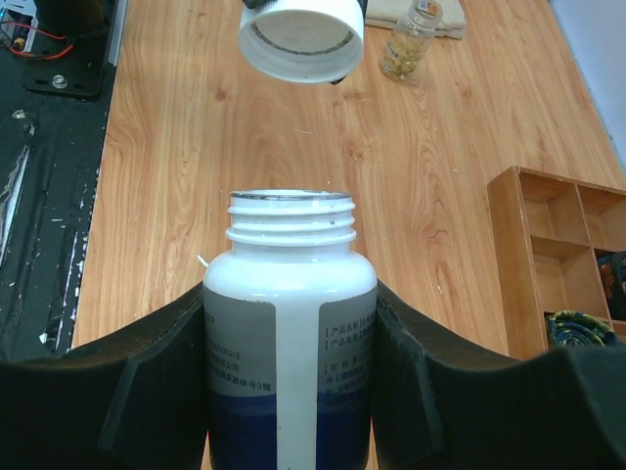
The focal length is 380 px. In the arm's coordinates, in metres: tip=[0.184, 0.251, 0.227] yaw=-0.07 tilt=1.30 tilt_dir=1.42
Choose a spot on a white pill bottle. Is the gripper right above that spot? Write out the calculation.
White pill bottle: pixel (290, 296)
Spot straight below the gripper: (293, 282)
Error right in the picture ≈ -0.014 m
Error up in the picture ≈ -0.021 m
Picture right, in the arm's axes = (cos(yaw), sin(yaw)) = (cos(-0.07), sin(-0.07)) = (0.998, -0.070)
Picture up, in the arm's axes = (-sin(yaw), cos(yaw)) = (0.070, 0.998)
Move = error right × picture right + error up × picture up = -0.014 × (0.998, -0.070) + (-0.021) × (0.070, 0.998) = (-0.015, -0.020) m
Target = tip + move = (0.184, 0.251) + (-0.015, -0.020) = (0.169, 0.231) m
Length of the move = √((-0.015)² + (-0.020)²) = 0.025 m
Lined up (within 0.02 m)? 0.025 ≥ 0.02, so no
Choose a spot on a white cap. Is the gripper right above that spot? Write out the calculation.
White cap: pixel (300, 41)
Spot straight below the gripper: (293, 282)
Error right in the picture ≈ -0.014 m
Error up in the picture ≈ 0.055 m
Picture right, in the arm's axes = (cos(yaw), sin(yaw)) = (cos(-0.07), sin(-0.07)) = (0.998, -0.070)
Picture up, in the arm's axes = (-sin(yaw), cos(yaw)) = (0.070, 0.998)
Move = error right × picture right + error up × picture up = -0.014 × (0.998, -0.070) + 0.055 × (0.070, 0.998) = (-0.010, 0.056) m
Target = tip + move = (0.184, 0.251) + (-0.010, 0.056) = (0.174, 0.307) m
Length of the move = √((-0.010)² + 0.056²) = 0.057 m
Lined up (within 0.02 m)? 0.057 ≥ 0.02, so no
